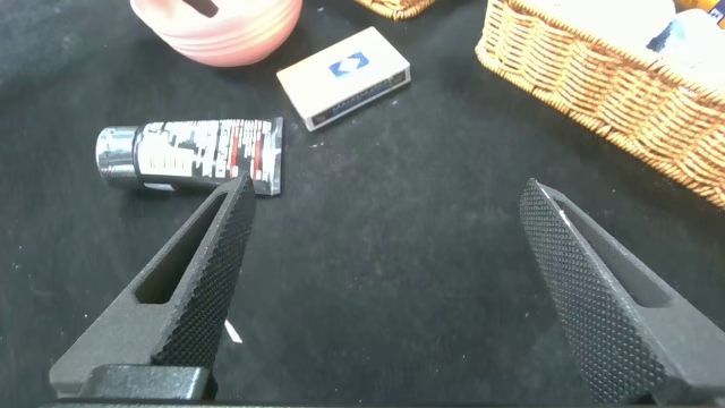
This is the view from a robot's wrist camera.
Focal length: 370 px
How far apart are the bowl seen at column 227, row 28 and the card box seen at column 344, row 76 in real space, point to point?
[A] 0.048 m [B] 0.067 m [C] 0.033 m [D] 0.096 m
D

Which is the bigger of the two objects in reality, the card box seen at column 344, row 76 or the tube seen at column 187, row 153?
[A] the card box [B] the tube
B

